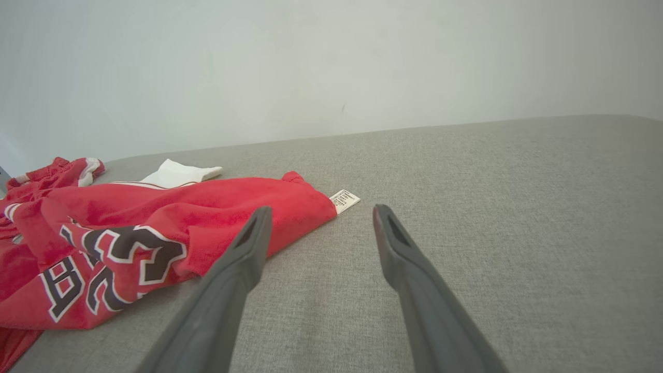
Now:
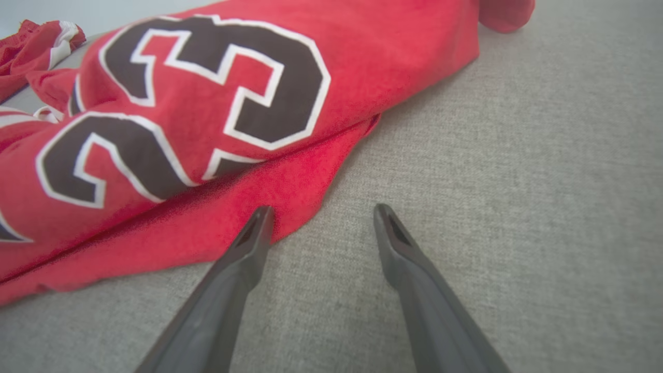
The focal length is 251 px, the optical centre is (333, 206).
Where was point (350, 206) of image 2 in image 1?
[296, 290]
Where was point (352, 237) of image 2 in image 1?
[296, 308]
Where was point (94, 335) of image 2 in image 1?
out of view
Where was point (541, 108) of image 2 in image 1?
[405, 220]
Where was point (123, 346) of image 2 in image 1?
out of view
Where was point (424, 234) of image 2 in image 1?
[335, 302]
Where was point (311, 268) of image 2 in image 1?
[272, 329]
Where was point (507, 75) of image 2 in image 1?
[389, 200]
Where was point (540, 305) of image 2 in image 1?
[393, 335]
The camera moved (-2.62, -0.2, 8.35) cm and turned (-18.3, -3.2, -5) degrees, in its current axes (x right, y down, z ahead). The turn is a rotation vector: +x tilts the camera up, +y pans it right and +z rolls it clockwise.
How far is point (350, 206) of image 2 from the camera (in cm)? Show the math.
In image 1: (296, 290)
Lens distortion: small
Corrected for the turn = (296, 290) rotated by (18.3, 3.2, 5) degrees = (308, 204)
Disparity in x = 308 − 350 = -42 px
Pixels from centre = 308 − 333 = -25 px
Depth = (focal length × move right − pixels from centre × move ahead) ÷ disparity = (251 × (-2.62) − (-25) × 8.35) ÷ (-42) = (-657.62 − (-208.75)) ÷ (-42) = -448.87 ÷ (-42) = 10.7 cm
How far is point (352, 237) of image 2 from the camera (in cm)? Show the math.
In image 1: (296, 308)
Lens distortion: small
Corrected for the turn = (296, 308) rotated by (18.3, 3.2, 5) degrees = (308, 220)
Disparity in x = 308 − 352 = -44 px
Pixels from centre = 308 − 333 = -25 px
Depth = (focal length × move right − pixels from centre × move ahead) ÷ disparity = (251 × (-2.62) − (-25) × 8.35) ÷ (-44) = (-657.62 − (-208.75)) ÷ (-44) = -448.87 ÷ (-44) = 10.2 cm
